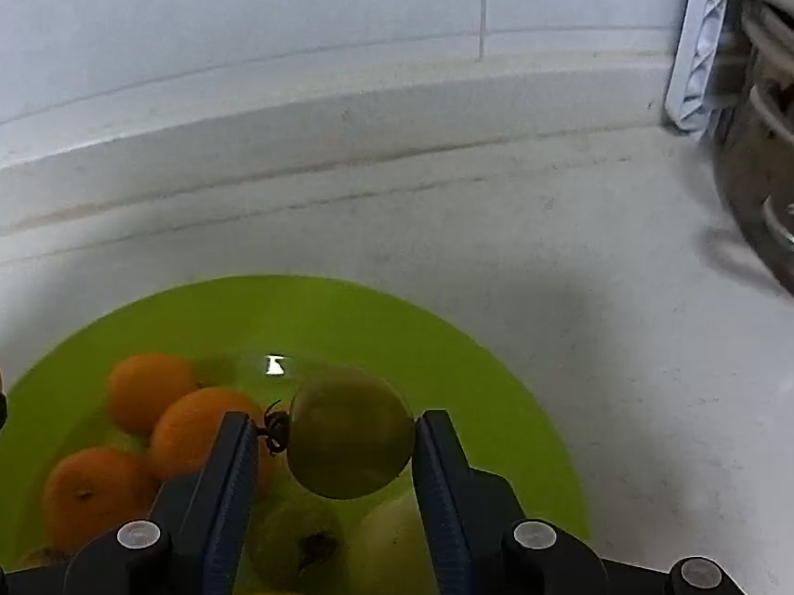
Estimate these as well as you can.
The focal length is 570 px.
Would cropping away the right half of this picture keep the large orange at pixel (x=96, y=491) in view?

yes

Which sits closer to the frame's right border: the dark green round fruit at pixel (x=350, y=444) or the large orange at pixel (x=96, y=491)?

the dark green round fruit

